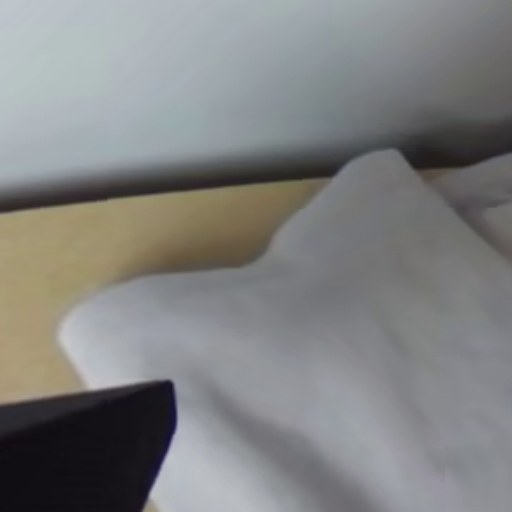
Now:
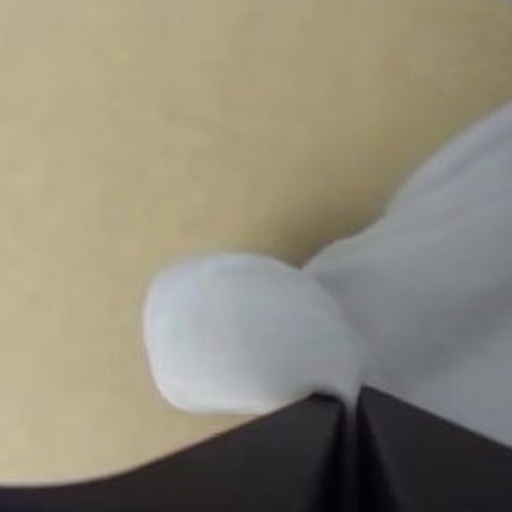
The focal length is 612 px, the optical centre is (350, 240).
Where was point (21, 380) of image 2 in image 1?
out of view
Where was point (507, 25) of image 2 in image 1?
[174, 245]
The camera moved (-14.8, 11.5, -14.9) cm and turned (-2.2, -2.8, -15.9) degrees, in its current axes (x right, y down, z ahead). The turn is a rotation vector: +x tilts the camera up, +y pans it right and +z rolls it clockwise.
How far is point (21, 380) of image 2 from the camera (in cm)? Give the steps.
Same point in image 1: out of view, so can't triangulate
Estimated depth ≈ 22.6 cm
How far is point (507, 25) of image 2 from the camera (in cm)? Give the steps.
Same point in image 1: (174, 245)
Lens distortion: too large to triangulate
Estimated depth ≈ 35.9 cm
